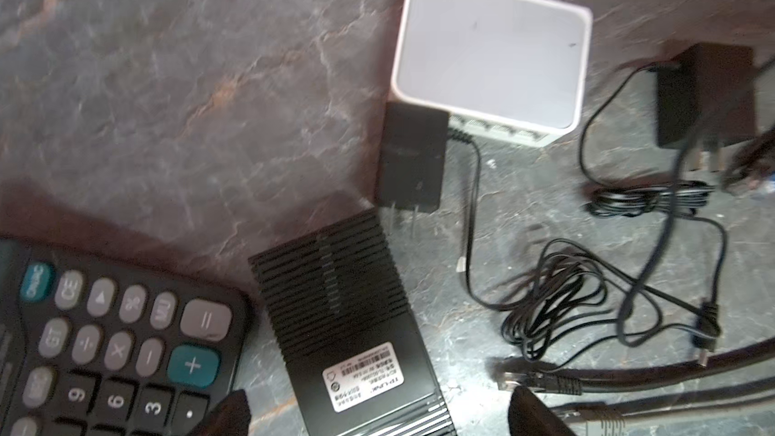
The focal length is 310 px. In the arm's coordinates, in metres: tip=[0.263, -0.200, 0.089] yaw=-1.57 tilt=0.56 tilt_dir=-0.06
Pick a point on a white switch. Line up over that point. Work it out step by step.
White switch: at (489, 53)
Going straight down, the gripper lands at: (370, 353)
Gap right in the picture ≈ 0.065 m
Gap up in the picture ≈ 0.145 m
Picture right, in the arm's axes = (cos(yaw), sin(yaw)) = (cos(-1.57), sin(-1.57)) = (0.001, -1.000)
Picture up, in the arm's axes = (-sin(yaw), cos(yaw)) = (1.000, 0.001)
Move = gap right × picture right + gap up × picture up = 0.065 × (0.001, -1.000) + 0.145 × (1.000, 0.001) = (0.145, -0.065) m
Target = tip + move = (0.263, -0.200) + (0.145, -0.065) = (0.408, -0.265) m
Length of the move = √(0.145² + (-0.065)²) = 0.159 m
Lined up already (within 0.02 m)? 0.159 ≥ 0.02, so no
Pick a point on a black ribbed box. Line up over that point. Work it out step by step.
Black ribbed box: at (360, 361)
Going straight down, the gripper lands at: (370, 353)
Gap right in the picture ≈ -0.005 m
Gap up in the picture ≈ -0.004 m
Picture right, in the arm's axes = (cos(yaw), sin(yaw)) = (cos(-1.57), sin(-1.57)) = (0.001, -1.000)
Picture up, in the arm's axes = (-sin(yaw), cos(yaw)) = (1.000, 0.001)
Move = gap right × picture right + gap up × picture up = -0.005 × (0.001, -1.000) + (-0.004) × (1.000, 0.001) = (-0.004, 0.005) m
Target = tip + move = (0.263, -0.200) + (-0.004, 0.005) = (0.259, -0.195) m
Length of the move = √((-0.004)² + 0.005²) = 0.006 m
Lined up already (within 0.02 m)? 0.006 < 0.02, so yes
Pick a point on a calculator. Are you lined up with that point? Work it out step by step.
Calculator: at (86, 361)
Going straight down, the gripper lands at: (370, 353)
Gap right in the picture ≈ -0.134 m
Gap up in the picture ≈ -0.002 m
Picture right, in the arm's axes = (cos(yaw), sin(yaw)) = (cos(-1.57), sin(-1.57)) = (0.001, -1.000)
Picture up, in the arm's axes = (-sin(yaw), cos(yaw)) = (1.000, 0.001)
Move = gap right × picture right + gap up × picture up = -0.134 × (0.001, -1.000) + (-0.002) × (1.000, 0.001) = (-0.002, 0.134) m
Target = tip + move = (0.263, -0.200) + (-0.002, 0.134) = (0.261, -0.066) m
Length of the move = √((-0.002)² + 0.134²) = 0.134 m
Lined up (within 0.02 m)? 0.134 ≥ 0.02, so no
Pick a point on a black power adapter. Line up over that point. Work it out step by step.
Black power adapter: at (413, 157)
Going straight down, the gripper lands at: (370, 353)
Gap right in the picture ≈ 0.022 m
Gap up in the picture ≈ 0.090 m
Picture right, in the arm's axes = (cos(yaw), sin(yaw)) = (cos(-1.57), sin(-1.57)) = (0.001, -1.000)
Picture up, in the arm's axes = (-sin(yaw), cos(yaw)) = (1.000, 0.001)
Move = gap right × picture right + gap up × picture up = 0.022 × (0.001, -1.000) + 0.090 × (1.000, 0.001) = (0.090, -0.022) m
Target = tip + move = (0.263, -0.200) + (0.090, -0.022) = (0.353, -0.222) m
Length of the move = √(0.090² + (-0.022)²) = 0.093 m
Lined up already (within 0.02 m)? 0.093 ≥ 0.02, so no
